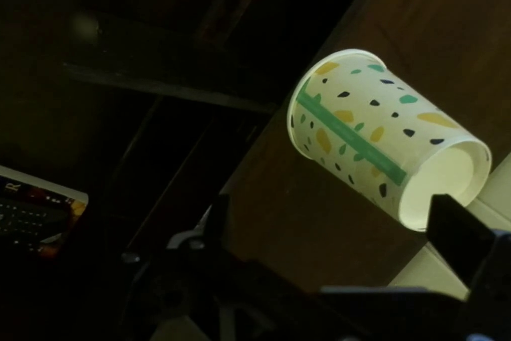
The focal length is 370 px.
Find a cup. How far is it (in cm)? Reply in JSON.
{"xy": [367, 127], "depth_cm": 20.7}
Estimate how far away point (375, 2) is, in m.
0.246
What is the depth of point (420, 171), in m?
0.180
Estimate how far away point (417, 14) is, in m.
0.263
